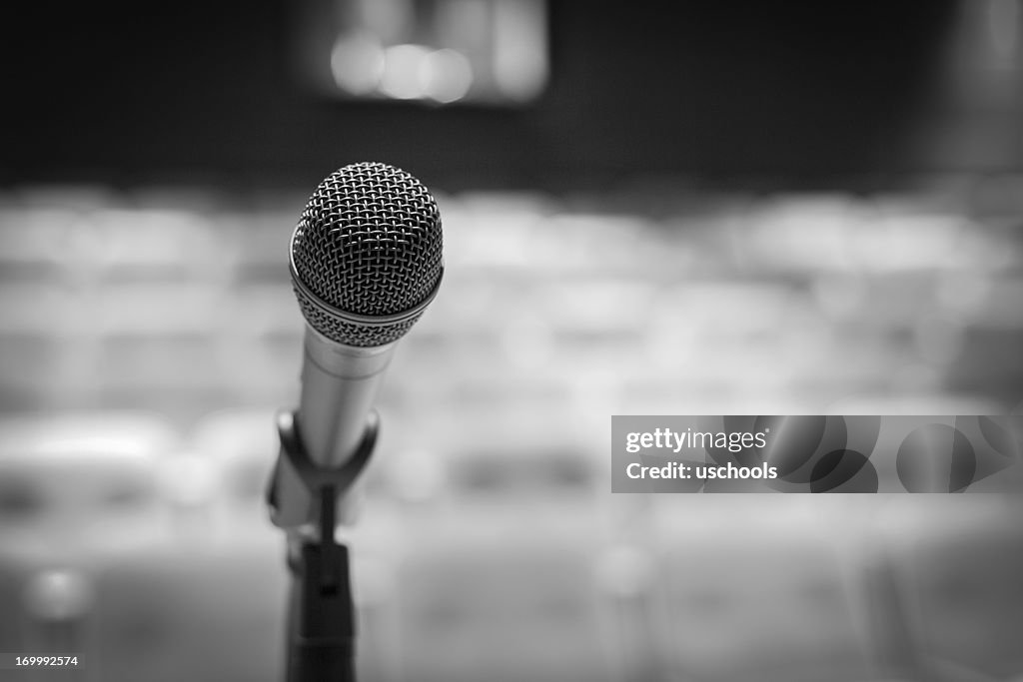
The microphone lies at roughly 44.7 centimeters from the camera.
